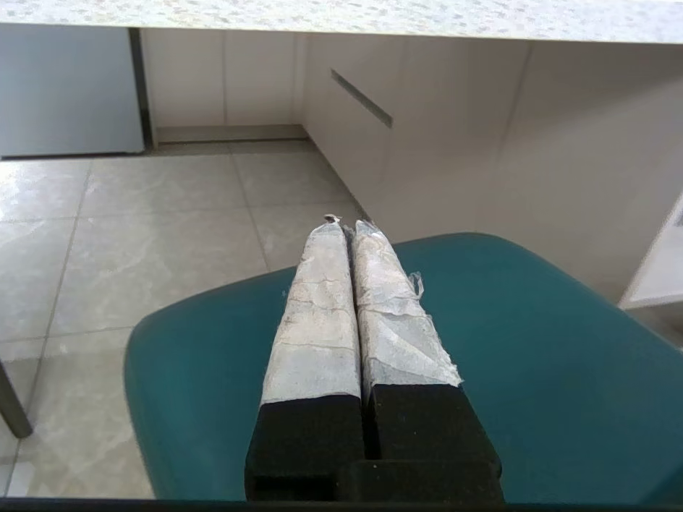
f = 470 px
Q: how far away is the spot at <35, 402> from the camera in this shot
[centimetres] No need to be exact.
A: about 94 centimetres
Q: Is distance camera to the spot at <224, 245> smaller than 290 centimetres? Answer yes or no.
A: yes
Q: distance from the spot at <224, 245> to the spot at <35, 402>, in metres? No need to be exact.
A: about 0.71 metres
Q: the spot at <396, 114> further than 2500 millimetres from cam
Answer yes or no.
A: no
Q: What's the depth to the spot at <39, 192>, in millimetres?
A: about 1653 millimetres
